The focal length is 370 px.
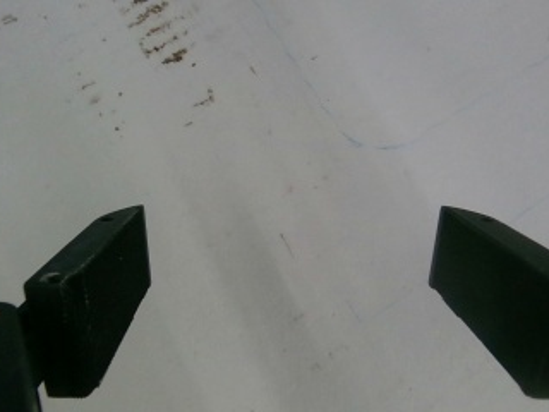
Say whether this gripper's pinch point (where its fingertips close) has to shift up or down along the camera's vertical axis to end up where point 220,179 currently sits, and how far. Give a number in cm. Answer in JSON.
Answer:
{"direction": "up", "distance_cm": 2.2}

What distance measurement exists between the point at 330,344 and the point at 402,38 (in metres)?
0.192

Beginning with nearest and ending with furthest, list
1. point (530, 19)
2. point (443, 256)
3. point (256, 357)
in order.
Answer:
point (443, 256)
point (256, 357)
point (530, 19)

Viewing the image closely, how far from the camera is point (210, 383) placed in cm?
19.4

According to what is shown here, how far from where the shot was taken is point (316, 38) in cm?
23.5

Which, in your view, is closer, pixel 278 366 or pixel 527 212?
pixel 278 366

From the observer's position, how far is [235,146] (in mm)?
217

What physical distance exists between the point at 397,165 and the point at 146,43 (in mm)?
168

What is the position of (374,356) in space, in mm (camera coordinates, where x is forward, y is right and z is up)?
(206, 54, -82)

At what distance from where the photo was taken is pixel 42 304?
6.2cm

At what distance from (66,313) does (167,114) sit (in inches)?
6.74

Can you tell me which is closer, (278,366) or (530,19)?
(278,366)

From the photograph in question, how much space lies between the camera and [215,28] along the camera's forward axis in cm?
22.8

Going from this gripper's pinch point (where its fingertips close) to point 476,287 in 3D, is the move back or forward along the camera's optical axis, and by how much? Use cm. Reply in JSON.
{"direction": "back", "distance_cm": 2.5}

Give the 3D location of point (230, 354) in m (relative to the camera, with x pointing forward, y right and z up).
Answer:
(0.197, -0.023, -0.079)

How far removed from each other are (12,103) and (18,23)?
2.04 inches

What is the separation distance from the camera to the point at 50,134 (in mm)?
206

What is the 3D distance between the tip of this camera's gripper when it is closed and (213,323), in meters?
0.109

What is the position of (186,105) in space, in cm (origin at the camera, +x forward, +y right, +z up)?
(21.8, -5.2, 5.9)

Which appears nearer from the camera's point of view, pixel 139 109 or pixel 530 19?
pixel 139 109

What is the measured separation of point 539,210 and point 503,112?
64mm

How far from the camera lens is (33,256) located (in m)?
0.194

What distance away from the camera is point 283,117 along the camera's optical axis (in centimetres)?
22.3

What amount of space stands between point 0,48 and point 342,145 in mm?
211

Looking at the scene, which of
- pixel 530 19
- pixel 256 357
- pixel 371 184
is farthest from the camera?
pixel 530 19

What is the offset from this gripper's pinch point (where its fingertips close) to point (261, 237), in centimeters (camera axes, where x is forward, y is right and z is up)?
(9.7, -1.0, -1.1)

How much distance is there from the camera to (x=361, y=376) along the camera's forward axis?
20.3 centimetres
